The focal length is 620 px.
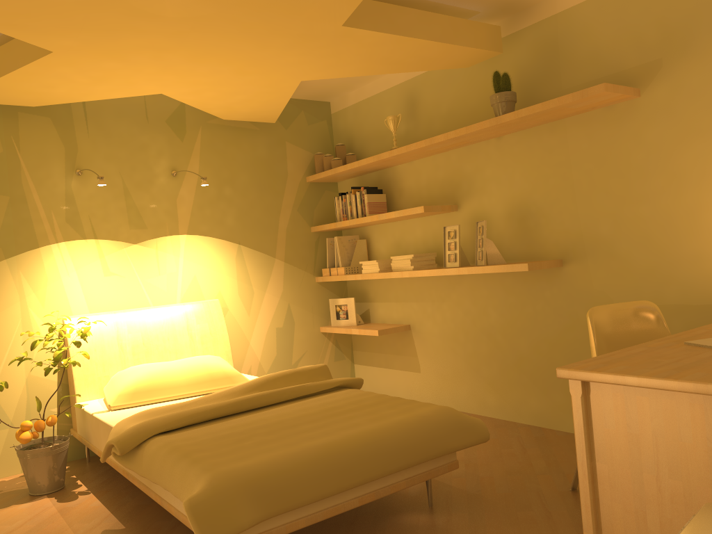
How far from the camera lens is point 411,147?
3.89m

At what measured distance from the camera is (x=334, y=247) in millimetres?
4861

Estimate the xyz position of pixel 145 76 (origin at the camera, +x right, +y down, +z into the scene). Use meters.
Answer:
(-1.12, -1.02, 3.30)

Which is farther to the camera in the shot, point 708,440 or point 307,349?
point 307,349

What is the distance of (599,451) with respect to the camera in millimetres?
1674

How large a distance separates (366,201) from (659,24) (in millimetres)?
2122

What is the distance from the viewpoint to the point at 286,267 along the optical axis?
15.7 ft

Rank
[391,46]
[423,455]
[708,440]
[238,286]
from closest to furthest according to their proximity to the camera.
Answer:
[708,440] → [423,455] → [391,46] → [238,286]

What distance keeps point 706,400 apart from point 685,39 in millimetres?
2033

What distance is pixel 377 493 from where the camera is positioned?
7.56 ft

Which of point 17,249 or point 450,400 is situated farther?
point 450,400

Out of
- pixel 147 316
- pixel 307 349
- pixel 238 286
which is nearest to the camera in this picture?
pixel 147 316

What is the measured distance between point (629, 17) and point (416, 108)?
156 centimetres

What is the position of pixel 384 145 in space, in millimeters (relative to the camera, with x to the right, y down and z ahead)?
(209, -900, 4576)

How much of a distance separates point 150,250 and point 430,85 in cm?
219

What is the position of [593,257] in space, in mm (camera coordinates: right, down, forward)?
(1255, -50, 3260)

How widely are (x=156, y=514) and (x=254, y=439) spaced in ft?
2.75

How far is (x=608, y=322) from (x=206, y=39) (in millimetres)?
2192

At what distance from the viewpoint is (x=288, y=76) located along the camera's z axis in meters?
3.51

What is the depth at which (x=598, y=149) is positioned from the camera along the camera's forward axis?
3189mm

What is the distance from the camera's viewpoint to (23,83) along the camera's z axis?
10.6 ft

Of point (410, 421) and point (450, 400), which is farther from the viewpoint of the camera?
point (450, 400)

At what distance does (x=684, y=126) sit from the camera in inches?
112
